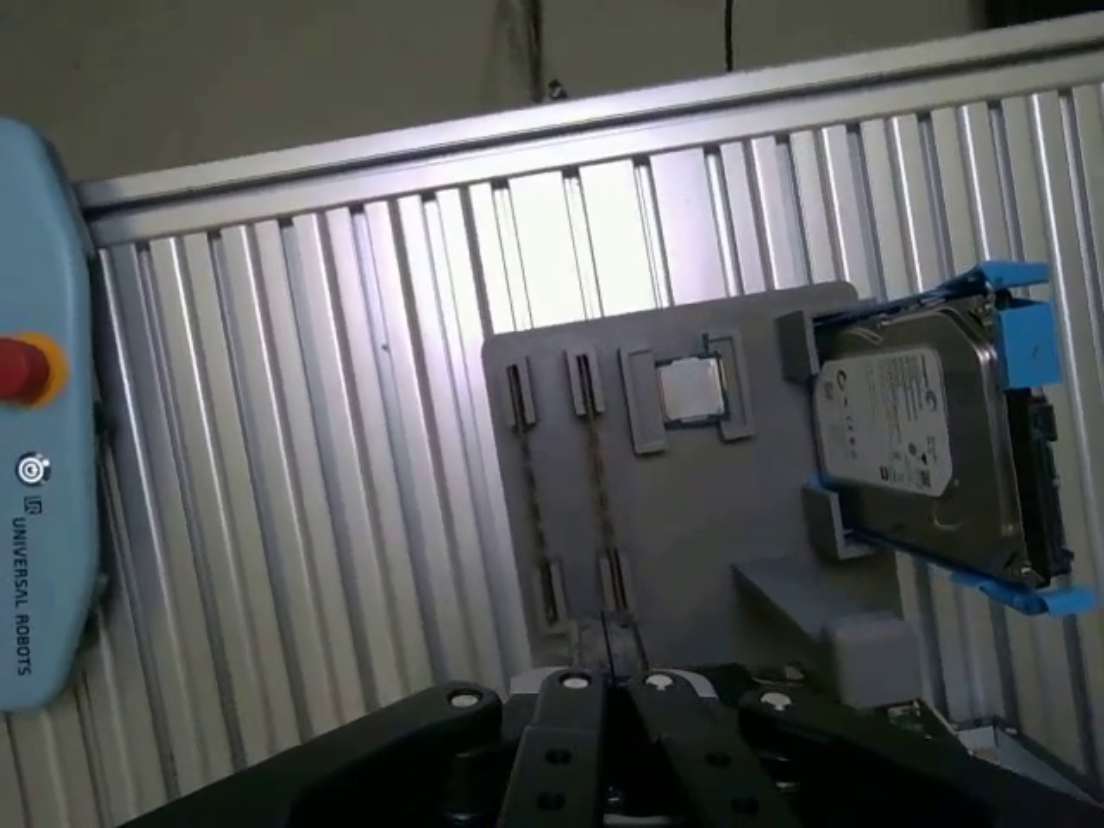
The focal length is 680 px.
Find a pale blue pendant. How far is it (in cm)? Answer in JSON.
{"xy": [35, 520], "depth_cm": 33.5}
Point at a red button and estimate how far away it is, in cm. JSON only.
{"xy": [21, 366], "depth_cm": 31.5}
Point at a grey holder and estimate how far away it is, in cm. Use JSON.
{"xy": [733, 508], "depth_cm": 36.9}
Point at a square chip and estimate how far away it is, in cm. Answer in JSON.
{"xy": [694, 394], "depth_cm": 35.9}
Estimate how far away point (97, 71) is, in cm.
101.6
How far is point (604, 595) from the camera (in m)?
0.363
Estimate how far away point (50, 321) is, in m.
0.331
